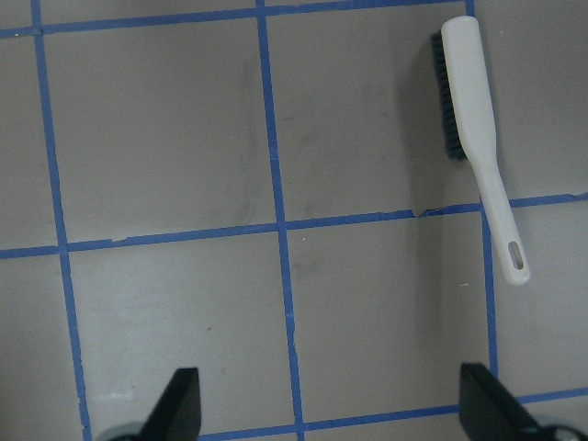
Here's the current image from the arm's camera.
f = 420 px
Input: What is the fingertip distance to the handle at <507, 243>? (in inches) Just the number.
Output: 13
